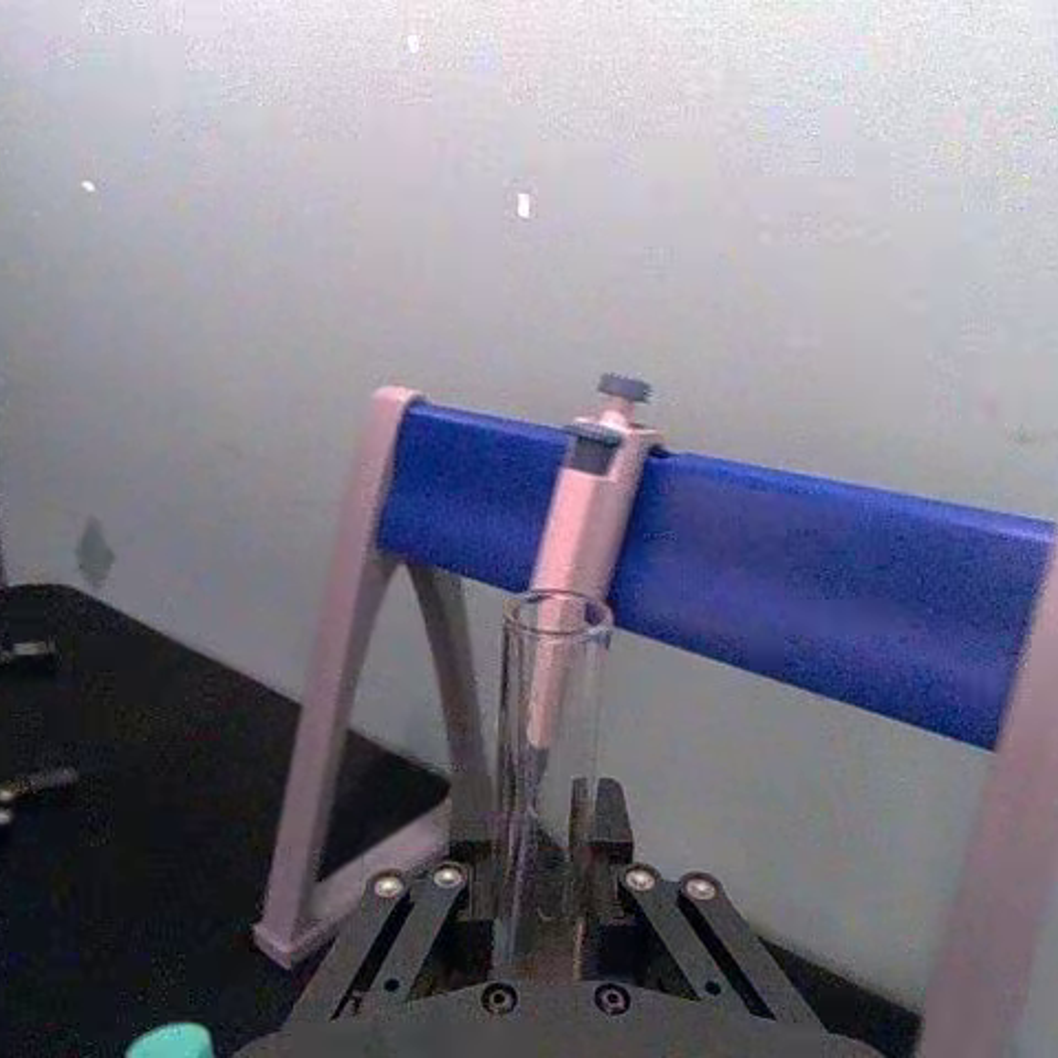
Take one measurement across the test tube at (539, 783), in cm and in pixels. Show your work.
Physical size: about 1.5 cm
Edges: (498, 780), (593, 788)
Size in pixels = sqrt((593 - 498)^2 + (788 - 780)^2) = 95 px
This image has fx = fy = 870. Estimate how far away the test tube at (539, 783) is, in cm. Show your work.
Distance = focal length * physical size / size in pixels = 870 * 1.5 / 95 = 13.7 cm
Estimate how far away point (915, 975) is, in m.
0.415
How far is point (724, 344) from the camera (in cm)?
40.7
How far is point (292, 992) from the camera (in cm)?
40.9
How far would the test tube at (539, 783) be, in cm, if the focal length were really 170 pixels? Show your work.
Distance = focal length * physical size / size in pixels = 170 * 1.5 / 95 = 2.7 cm
